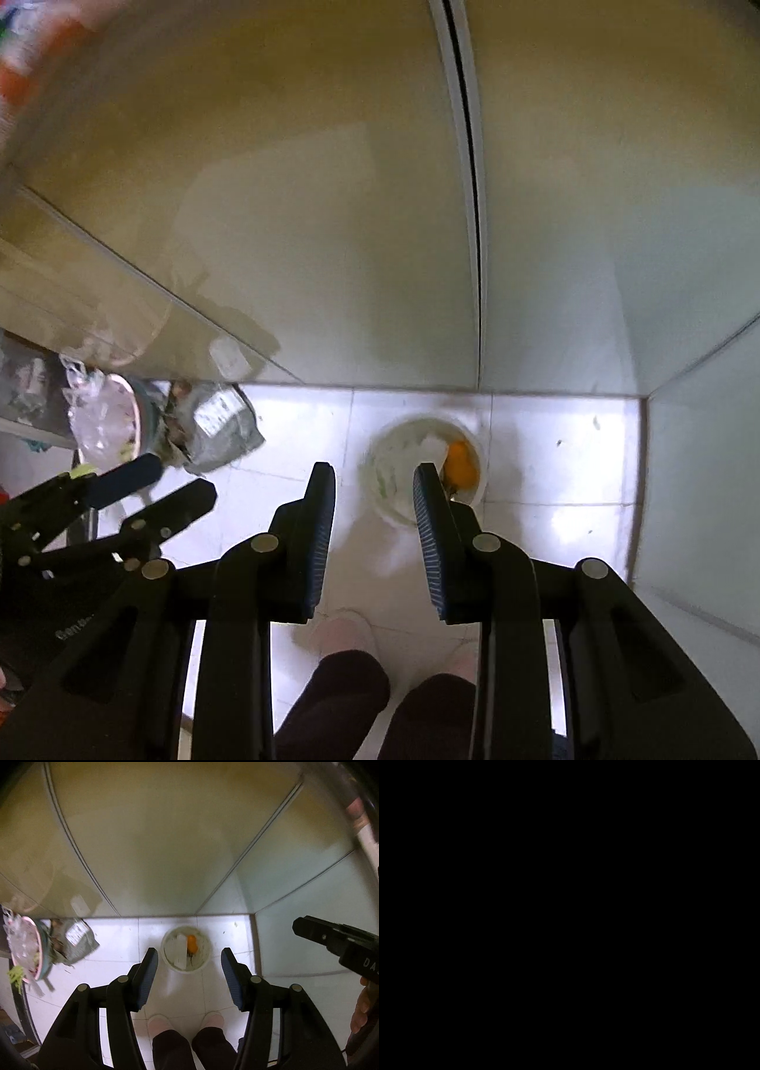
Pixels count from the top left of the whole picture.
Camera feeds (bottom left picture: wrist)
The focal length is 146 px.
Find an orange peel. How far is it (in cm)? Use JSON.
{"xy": [192, 943], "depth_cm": 55.7}
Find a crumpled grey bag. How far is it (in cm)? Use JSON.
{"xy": [75, 938], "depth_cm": 49.3}
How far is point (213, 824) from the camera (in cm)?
19.8
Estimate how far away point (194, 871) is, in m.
0.332
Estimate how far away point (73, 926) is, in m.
0.506
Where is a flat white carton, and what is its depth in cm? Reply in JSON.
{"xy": [179, 951], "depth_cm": 54.9}
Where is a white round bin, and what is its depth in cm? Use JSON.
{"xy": [205, 951], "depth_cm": 53.2}
